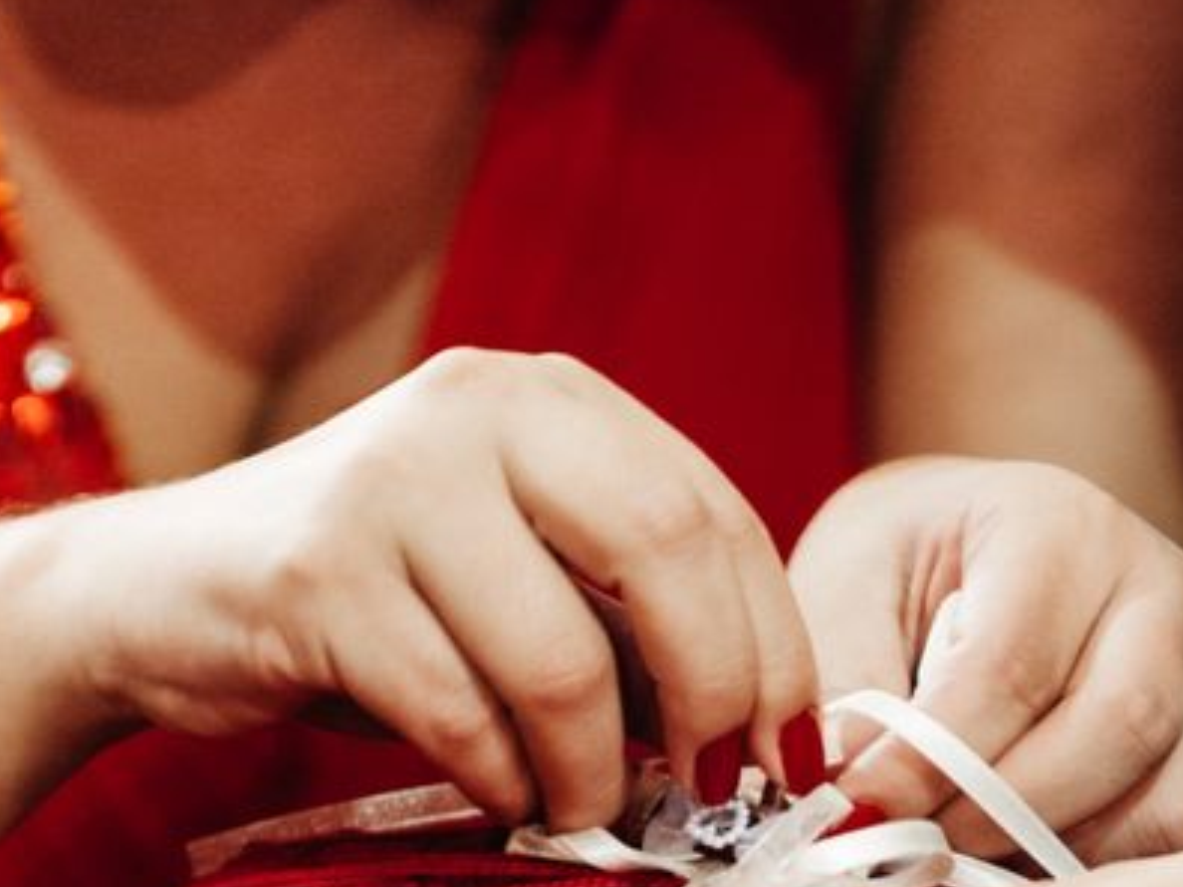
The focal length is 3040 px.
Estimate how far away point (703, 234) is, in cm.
82.5
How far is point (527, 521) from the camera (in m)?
0.596
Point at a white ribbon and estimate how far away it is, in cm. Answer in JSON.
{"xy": [766, 864], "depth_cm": 59.3}
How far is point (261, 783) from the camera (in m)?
0.739
